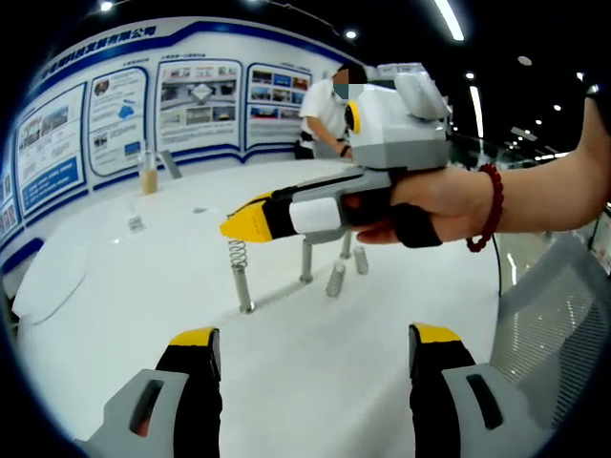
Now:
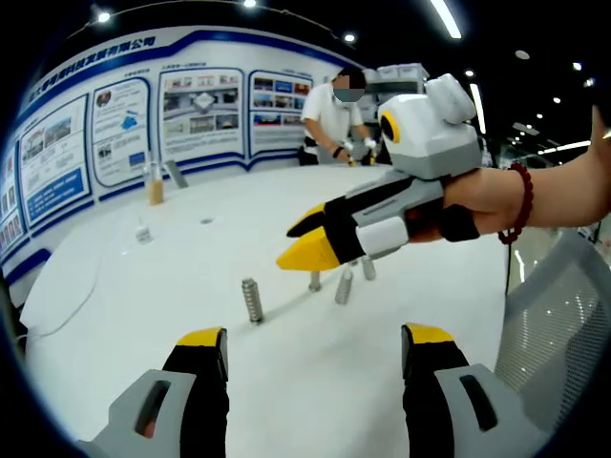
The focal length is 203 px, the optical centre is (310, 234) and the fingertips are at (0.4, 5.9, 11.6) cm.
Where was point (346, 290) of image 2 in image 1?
[337, 283]
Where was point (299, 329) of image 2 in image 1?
[289, 320]
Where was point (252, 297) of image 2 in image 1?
[241, 285]
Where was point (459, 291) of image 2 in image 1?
[453, 291]
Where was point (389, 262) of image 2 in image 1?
[382, 258]
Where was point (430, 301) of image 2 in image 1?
[423, 297]
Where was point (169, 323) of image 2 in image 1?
[159, 314]
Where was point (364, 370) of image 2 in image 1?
[356, 364]
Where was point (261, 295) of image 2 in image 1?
[248, 284]
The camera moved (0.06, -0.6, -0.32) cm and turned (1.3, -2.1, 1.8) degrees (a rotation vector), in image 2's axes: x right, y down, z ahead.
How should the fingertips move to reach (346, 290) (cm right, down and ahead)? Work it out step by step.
In image 1: (337, 283)
Lens distortion: small
With the camera's turn undone = (337, 283) rotated by (-1.3, 2.1, -1.8) degrees = (346, 287)
Shift in y = 287 - 290 = -3 px, too small to triangulate
Depth ≈ 24.4 cm
Right of the camera ≈ 4.5 cm
Down from the camera ≈ 7.1 cm
From the fingertips = (right, down, depth) - fingertips = (4.5, 7.1, 24.4) - (0.4, 5.9, 11.6) = (4.1, 1.2, 12.8) cm
Between the fingers? no
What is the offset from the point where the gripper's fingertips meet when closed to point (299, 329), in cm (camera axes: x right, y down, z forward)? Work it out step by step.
In image 1: (289, 320)
Lens distortion: small
With the camera's turn undone = (289, 320) rotated by (-1.3, 2.1, -1.8) degrees = (299, 326)
Shift in y = 326 - 329 = -3 px, too small to triangulate
Depth ≈ 19.6 cm
Right of the camera ≈ -1.2 cm
Down from the camera ≈ 10.0 cm
From the fingertips = (right, down, depth) - fingertips = (-1.2, 10.0, 19.6) - (0.4, 5.9, 11.6) = (-1.6, 4.1, 8.0) cm
Between the fingers? no
